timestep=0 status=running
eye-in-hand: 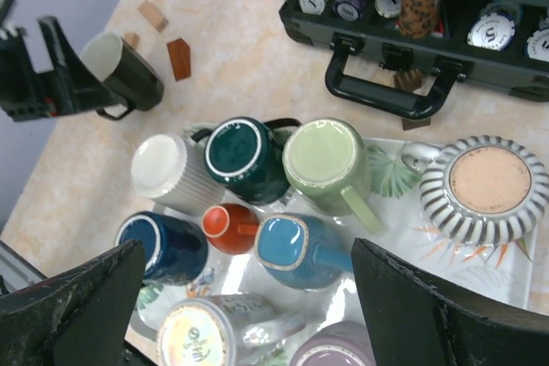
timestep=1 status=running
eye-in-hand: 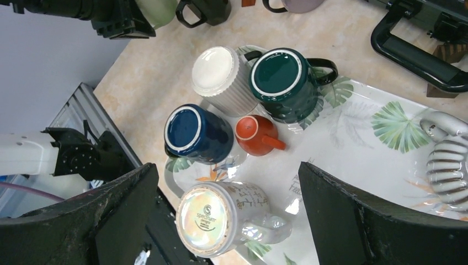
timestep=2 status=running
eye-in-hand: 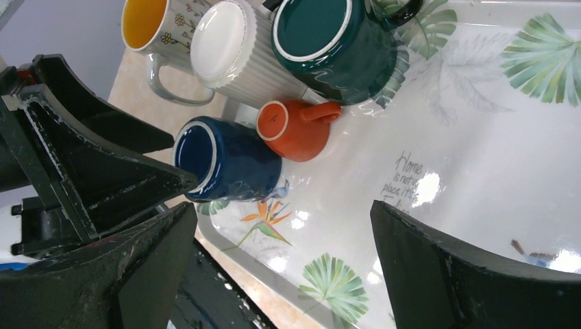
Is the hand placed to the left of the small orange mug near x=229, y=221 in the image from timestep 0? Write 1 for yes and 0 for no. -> 0
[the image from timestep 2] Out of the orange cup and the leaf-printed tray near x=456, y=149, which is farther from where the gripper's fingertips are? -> the leaf-printed tray
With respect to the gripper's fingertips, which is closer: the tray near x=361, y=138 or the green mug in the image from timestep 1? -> the green mug
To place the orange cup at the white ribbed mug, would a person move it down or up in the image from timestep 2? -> up
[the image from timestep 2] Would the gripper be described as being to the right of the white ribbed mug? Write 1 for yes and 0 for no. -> 1
